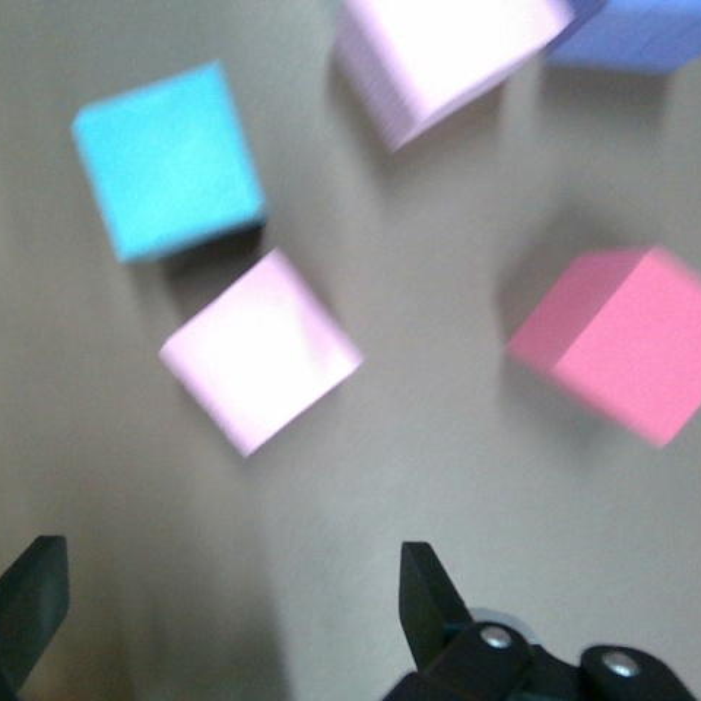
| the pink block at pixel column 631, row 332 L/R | right |
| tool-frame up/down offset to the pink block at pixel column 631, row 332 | up 2.6 in |
